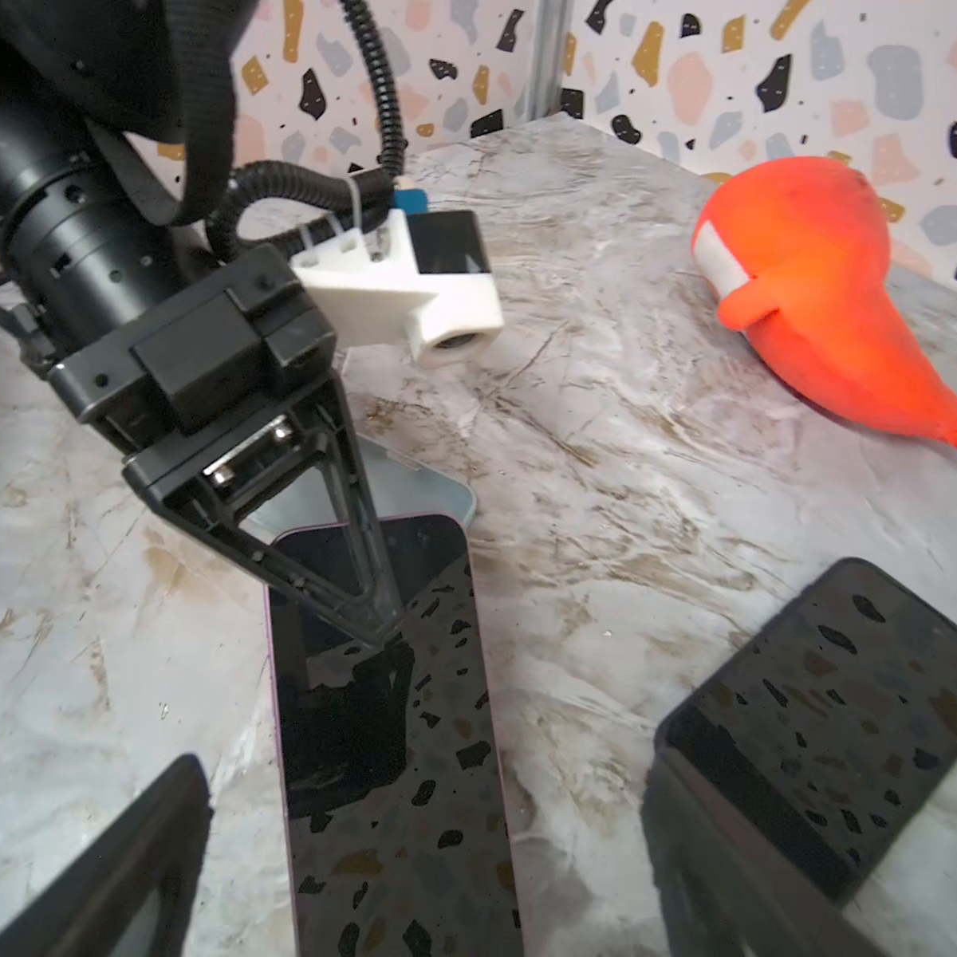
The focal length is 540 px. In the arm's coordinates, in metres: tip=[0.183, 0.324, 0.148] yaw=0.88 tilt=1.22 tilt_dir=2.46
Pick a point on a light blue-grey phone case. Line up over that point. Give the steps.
Light blue-grey phone case: pixel (421, 488)
Where the gripper would land: (432, 884)
Gap right in the image: about -0.005 m
Gap up in the image: about 0.177 m
Image right, in the arm's axes = (cos(yaw), sin(yaw)) = (cos(0.88), sin(0.88)) = (0.637, 0.771)
Image up, in the arm's axes = (-sin(yaw), cos(yaw)) = (-0.771, 0.637)
Move = gap right * image right + gap up * image up = -0.005 * (0.637, 0.771) + 0.177 * (-0.771, 0.637) = (-0.140, 0.109) m
Target = tip + move = (0.183, 0.324) + (-0.140, 0.109) = (0.043, 0.433) m
Length of the move = sqrt((-0.140)^2 + 0.109^2) = 0.177 m
Lined up before the move (within 0.02 m)? 0.177 >= 0.02, so no
